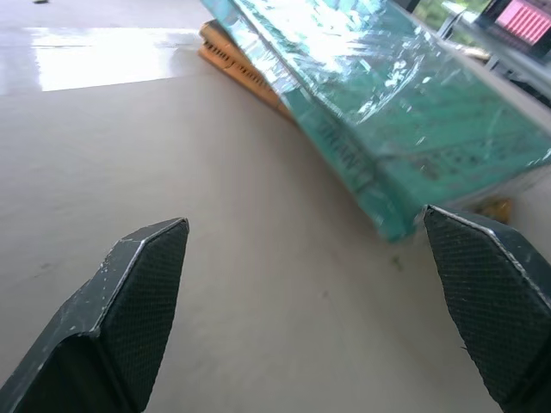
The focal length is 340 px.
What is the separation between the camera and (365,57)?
22.6 centimetres

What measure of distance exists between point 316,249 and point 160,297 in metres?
0.10

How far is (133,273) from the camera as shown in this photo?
0.07 meters

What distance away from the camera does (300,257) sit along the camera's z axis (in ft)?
0.53

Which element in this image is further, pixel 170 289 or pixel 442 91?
pixel 442 91

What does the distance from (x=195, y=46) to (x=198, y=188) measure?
6.66 inches

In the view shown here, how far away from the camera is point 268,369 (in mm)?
121

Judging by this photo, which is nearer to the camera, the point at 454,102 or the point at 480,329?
the point at 480,329

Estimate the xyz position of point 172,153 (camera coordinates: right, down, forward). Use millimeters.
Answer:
(-55, -29, 182)

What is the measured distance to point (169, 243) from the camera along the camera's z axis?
0.280 feet

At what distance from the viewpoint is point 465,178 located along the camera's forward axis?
17.2 cm

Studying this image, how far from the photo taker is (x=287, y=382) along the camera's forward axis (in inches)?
4.74

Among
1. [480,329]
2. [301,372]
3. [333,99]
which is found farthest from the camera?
[333,99]

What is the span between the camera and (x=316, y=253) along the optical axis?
0.17 m

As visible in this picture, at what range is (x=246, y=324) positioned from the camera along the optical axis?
12.9cm

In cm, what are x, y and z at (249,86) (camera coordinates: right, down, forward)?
(-1.9, -8.8, 24.5)

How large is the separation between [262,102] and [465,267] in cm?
20.1

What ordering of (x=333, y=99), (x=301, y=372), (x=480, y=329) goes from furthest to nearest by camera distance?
1. (x=333, y=99)
2. (x=301, y=372)
3. (x=480, y=329)

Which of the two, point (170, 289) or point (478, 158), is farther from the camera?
point (478, 158)

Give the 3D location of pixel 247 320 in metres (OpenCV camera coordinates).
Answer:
(-0.011, 0.043, 0.131)

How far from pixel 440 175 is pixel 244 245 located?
0.10 meters

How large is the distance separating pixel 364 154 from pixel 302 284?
0.219ft
